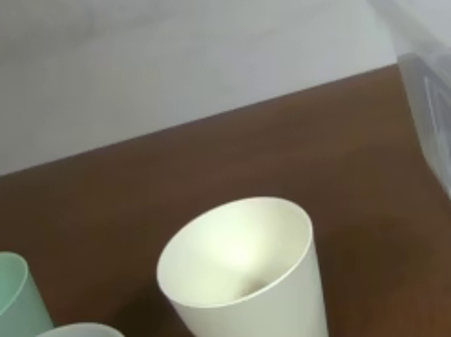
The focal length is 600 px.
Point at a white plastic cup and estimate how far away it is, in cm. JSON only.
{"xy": [238, 281], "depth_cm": 32.9}
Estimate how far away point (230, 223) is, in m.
0.315
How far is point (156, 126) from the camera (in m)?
0.639
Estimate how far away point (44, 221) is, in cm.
53.4
